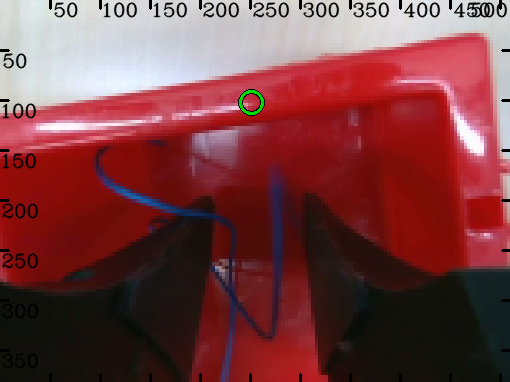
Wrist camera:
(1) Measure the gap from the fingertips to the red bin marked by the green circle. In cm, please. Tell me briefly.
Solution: About 7.4cm straight-line.
